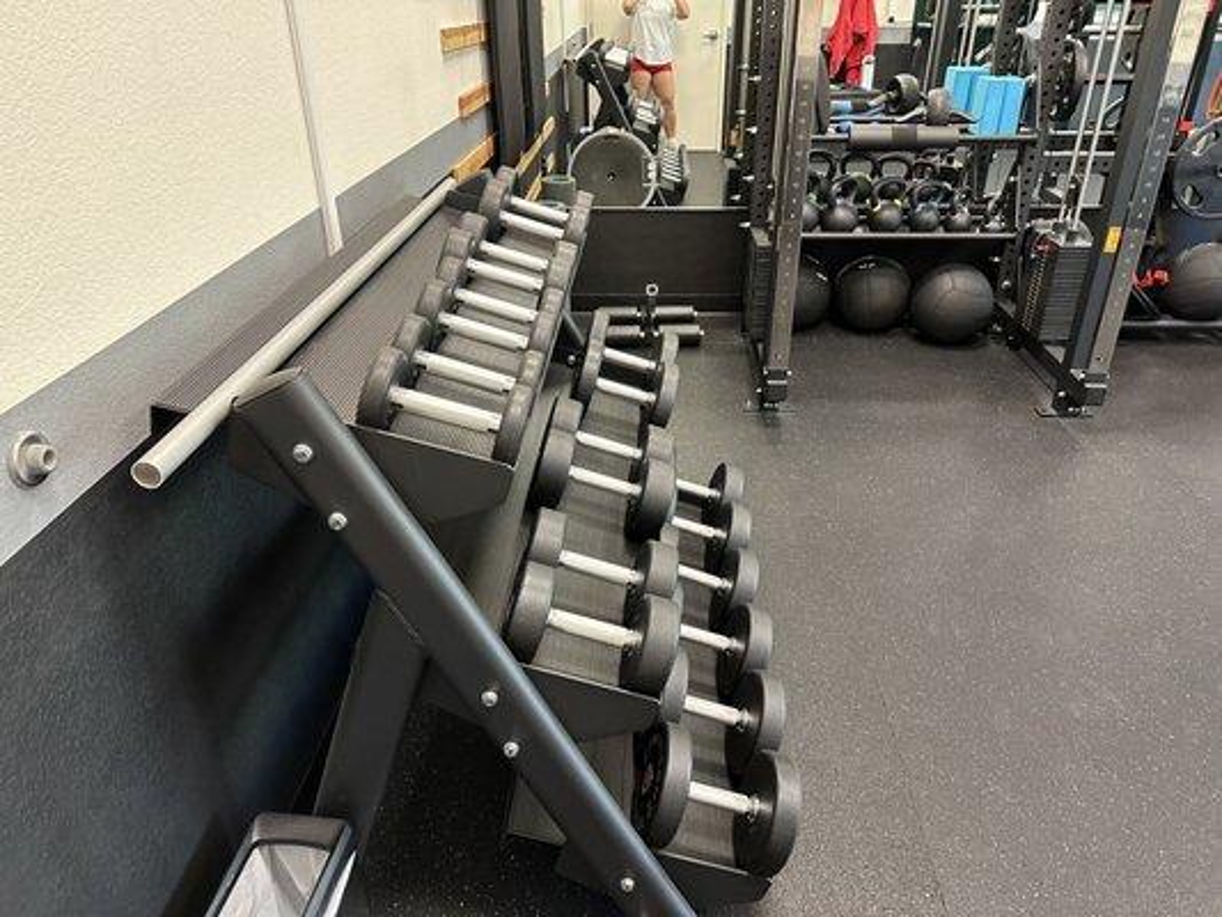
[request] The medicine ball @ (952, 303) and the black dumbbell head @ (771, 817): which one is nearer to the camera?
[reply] the black dumbbell head
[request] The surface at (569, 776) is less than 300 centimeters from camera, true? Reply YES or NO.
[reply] YES
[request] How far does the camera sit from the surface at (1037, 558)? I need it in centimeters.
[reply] roughly 271.1 centimeters
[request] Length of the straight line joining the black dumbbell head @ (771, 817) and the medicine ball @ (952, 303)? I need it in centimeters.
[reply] roughly 281.8 centimeters
